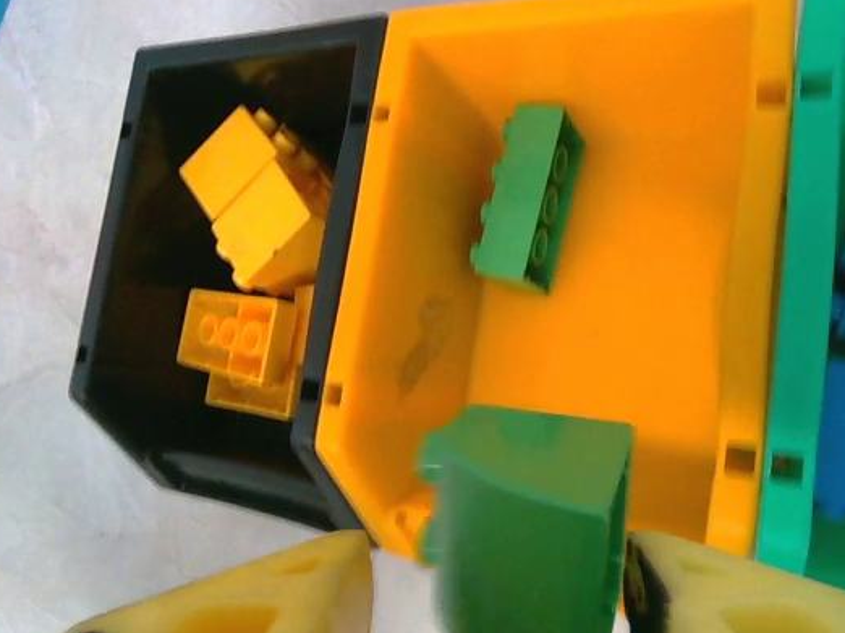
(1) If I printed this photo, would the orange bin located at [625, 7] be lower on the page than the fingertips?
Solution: no
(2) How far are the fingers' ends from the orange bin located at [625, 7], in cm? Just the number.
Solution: 15.0
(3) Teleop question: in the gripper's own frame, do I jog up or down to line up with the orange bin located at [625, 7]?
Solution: up
